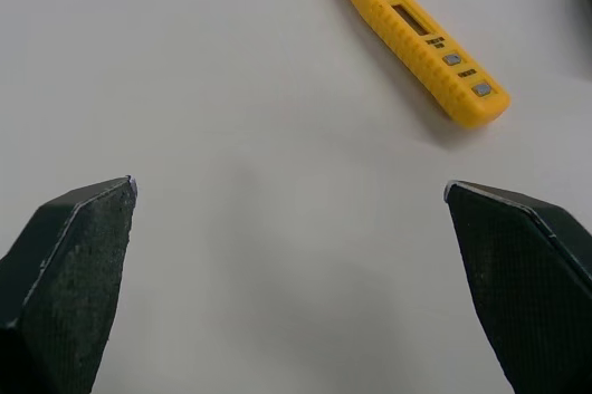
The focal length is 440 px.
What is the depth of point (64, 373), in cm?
6.3
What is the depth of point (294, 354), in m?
0.115
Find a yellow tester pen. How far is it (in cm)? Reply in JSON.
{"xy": [469, 95], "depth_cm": 14.1}
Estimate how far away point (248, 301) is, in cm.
12.4
